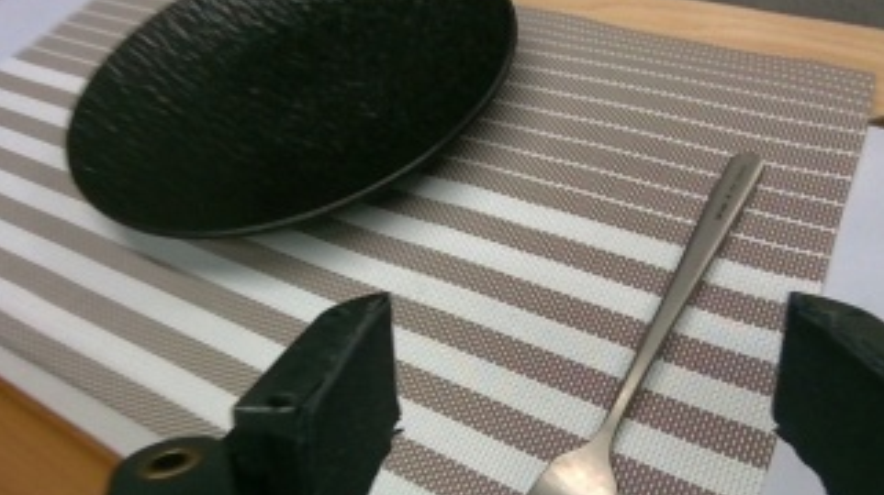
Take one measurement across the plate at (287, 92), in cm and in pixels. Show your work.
Physical span ≈ 20.2 cm
Edge pixels: (70, 161), (514, 13)
Apparent span = √((514 - 70)² + (161 - 13)²) = 468 px
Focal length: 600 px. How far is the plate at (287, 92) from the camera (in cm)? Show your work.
Depth = focal length × physical span / apparent span = 600 × 20.2 / 468 = 25.9 cm
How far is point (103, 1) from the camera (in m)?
0.37
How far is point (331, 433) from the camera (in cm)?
7.3
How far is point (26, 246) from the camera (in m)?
0.26
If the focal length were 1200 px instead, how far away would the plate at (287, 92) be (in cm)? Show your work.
Depth = focal length × physical span / apparent span = 1200 × 20.2 / 468 = 51.8 cm
